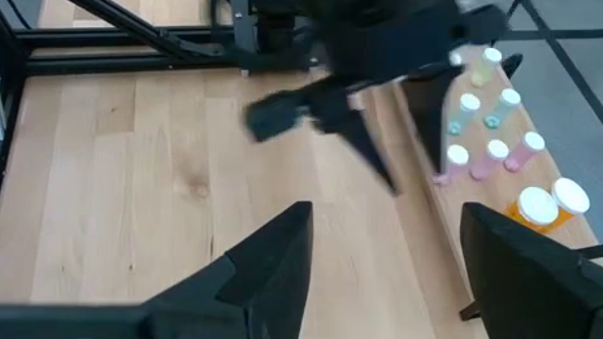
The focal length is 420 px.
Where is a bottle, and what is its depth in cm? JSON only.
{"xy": [494, 156], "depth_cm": 51.4}
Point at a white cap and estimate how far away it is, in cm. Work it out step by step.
Pixel: (569, 194)
Endpoints: (555, 181), (585, 211)
Size in pixels = √((585 - 555)² + (211 - 181)²) = 42 px
True size ≈ 4.6 cm
Distance from the camera = focal length · true size / size in pixels = 420 · 4.6 / 42 = 46.0 cm
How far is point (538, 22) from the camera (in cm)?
235.8
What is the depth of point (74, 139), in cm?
54.7
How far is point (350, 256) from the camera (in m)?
0.522
